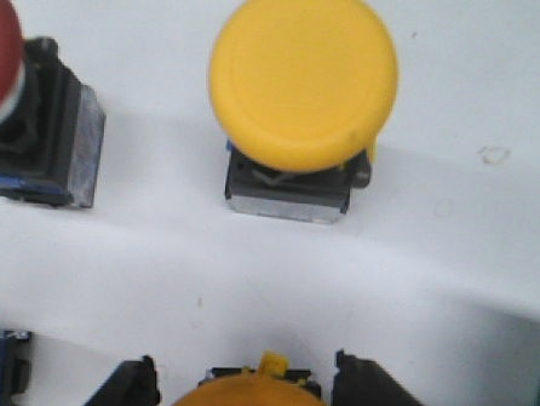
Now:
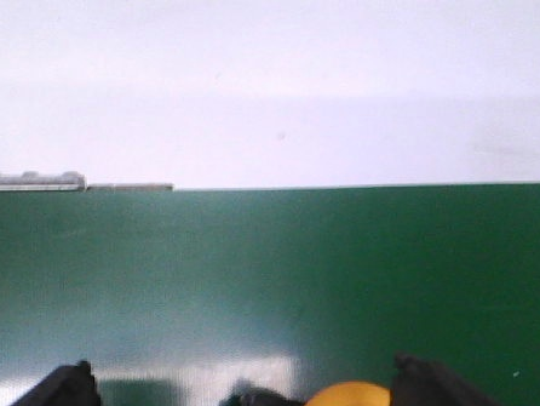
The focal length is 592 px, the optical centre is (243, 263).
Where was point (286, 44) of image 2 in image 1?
out of view
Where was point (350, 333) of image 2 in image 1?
out of view
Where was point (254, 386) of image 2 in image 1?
out of view
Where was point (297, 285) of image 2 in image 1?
out of view
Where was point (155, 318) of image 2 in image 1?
out of view
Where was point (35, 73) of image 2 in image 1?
out of view
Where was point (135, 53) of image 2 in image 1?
out of view
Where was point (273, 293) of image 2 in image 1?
out of view
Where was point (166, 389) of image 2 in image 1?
out of view
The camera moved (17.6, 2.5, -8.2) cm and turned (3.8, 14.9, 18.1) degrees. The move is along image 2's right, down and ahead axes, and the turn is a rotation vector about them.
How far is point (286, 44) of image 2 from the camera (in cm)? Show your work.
Match in image 1: out of view, so can't triangulate
Estimated depth ≈ 32.8 cm
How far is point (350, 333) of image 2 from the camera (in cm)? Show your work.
Match in image 1: out of view, so can't triangulate
Estimated depth ≈ 22.9 cm
